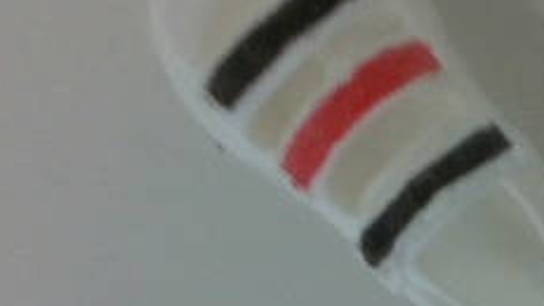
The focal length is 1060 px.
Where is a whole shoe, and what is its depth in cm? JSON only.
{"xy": [361, 144], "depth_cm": 22.1}
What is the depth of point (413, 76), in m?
0.221
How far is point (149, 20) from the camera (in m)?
0.233
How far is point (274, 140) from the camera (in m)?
0.224
